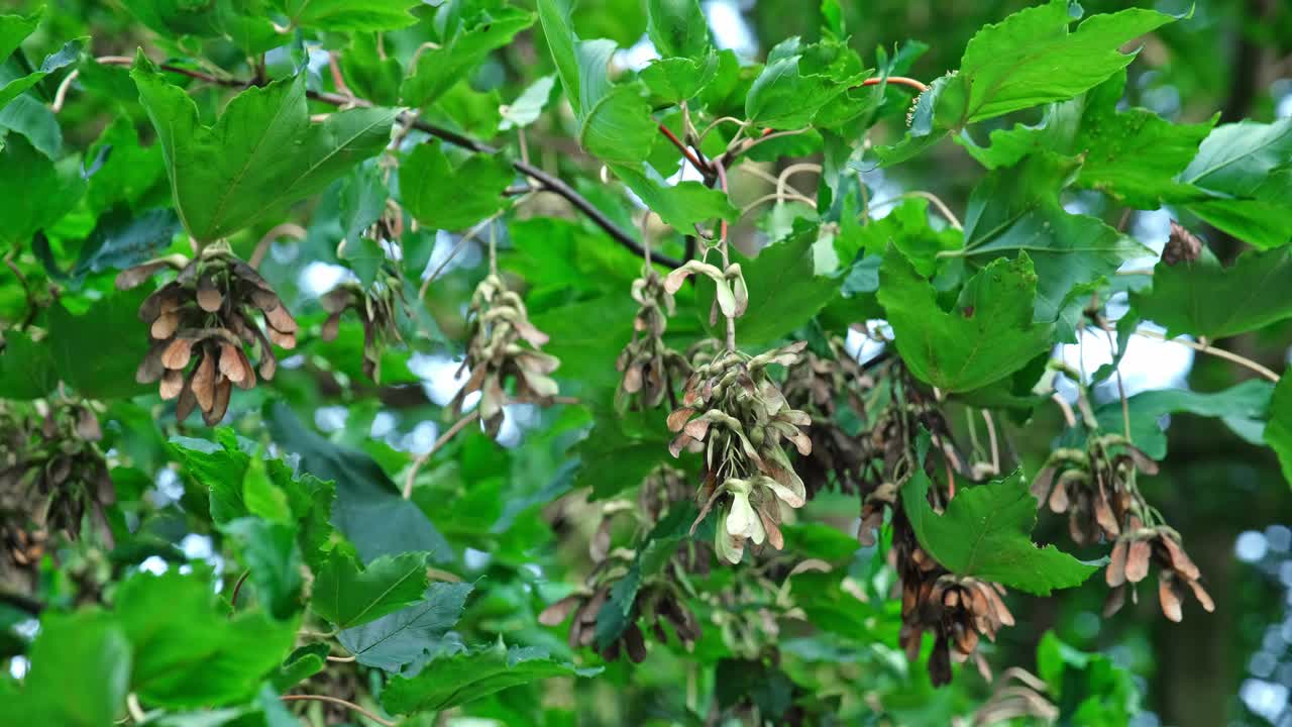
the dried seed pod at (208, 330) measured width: 8.0 cm
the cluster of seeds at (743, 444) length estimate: 9.9 cm
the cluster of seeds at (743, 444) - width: 6.6 cm
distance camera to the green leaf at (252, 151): 87.7 cm
